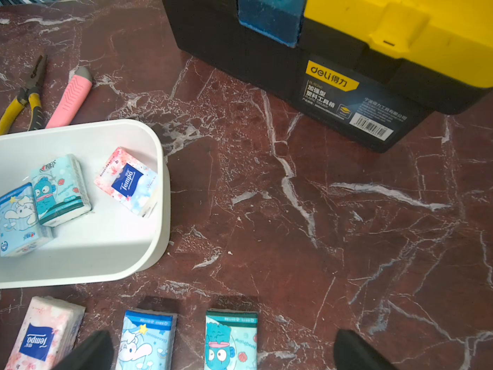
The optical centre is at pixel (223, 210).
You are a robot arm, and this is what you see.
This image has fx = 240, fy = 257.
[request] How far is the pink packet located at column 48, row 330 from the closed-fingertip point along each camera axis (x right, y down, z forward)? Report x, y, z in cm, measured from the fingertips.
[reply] (-18.4, 7.2, 15.6)
